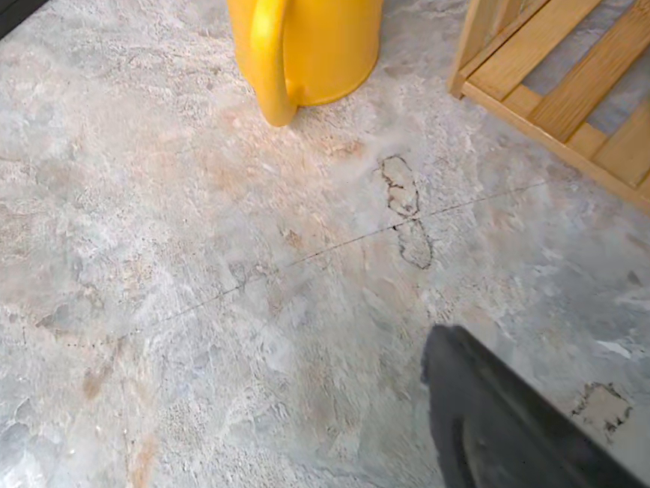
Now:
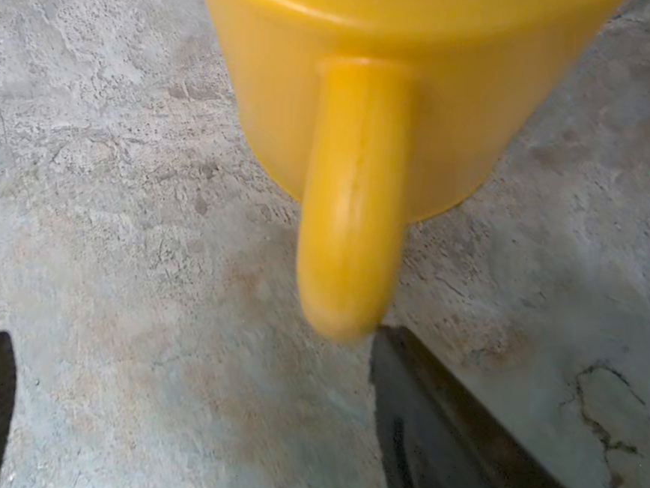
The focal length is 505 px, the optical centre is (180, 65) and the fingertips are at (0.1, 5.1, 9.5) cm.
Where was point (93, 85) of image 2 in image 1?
[155, 28]
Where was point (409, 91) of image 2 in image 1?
out of view
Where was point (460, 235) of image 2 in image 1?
[341, 103]
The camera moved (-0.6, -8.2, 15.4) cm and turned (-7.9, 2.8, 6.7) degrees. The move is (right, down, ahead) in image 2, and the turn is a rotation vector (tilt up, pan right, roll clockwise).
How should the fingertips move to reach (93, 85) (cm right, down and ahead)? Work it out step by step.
Same point in image 1: (155, 28)
Lens distortion: small
Without the rotation = (155, 28) rotated by (7.9, -2.8, -6.7) degrees = (121, -39)
Parallax in y = -39 - 85 = -124 px
Pixels from centre = -39 - 65 = -104 px
Depth = (focal length · move down - pixels from centre · move ahead) / parallax = (505 · (-8.2) - (-104) · 15.4) / (-124) = (-4141 - (-1601.6)) / (-124) = -2539.4 / (-124) = 20.5 cm
Right of the camera = (x - centre x) · depth / focal length = (93 - 180) · 20.5 / 505 = -3.5 cm
Down from the camera = (y - centre y) · depth / focal length = (85 - 65) · 20.5 / 505 = 0.8 cm
Offset = (right, down, depth) - fingertips = (-3.5, 0.8, 20.5) - (0.1, 5.1, 9.5) = (-3.6, -4.3, 11.0) cm
Between the fingers? no
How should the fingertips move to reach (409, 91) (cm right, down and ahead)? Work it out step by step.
Same point in image 1: out of view, so can't triangulate
Depth ≈ 8.4 cm
Right of the camera = (x - centre x) · depth / focal length = (409 - 180) · 8.4 / 505 = 3.8 cm
Down from the camera = (y - centre y) · depth / focal length = (91 - 65) · 8.4 / 505 = 0.4 cm
Offset = (right, down, depth) - fingertips = (3.8, 0.4, 8.4) - (0.1, 5.1, 9.5) = (3.7, -4.7, -1.1) cm
Between the fingers? no
